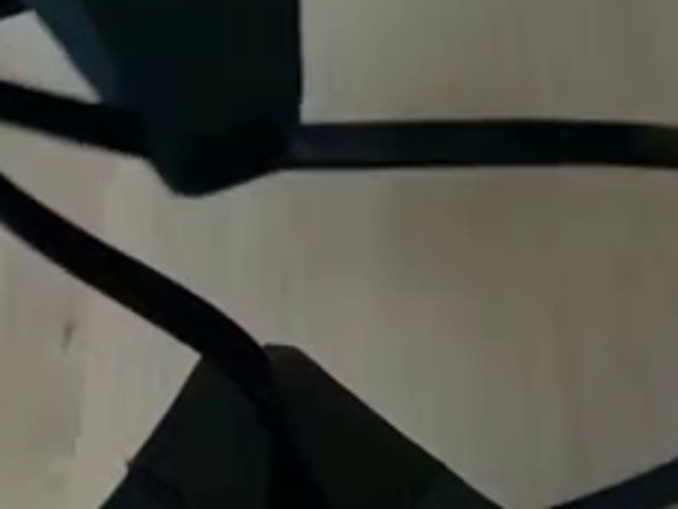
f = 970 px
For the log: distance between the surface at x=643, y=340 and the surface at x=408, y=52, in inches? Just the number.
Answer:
3
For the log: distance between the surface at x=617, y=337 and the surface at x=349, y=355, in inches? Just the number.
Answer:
2
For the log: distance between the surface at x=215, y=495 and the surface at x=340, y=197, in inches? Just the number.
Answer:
4
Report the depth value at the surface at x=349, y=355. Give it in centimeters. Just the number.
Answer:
17
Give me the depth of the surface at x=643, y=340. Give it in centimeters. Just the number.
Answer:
13
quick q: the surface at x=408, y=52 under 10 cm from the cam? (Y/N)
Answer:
N
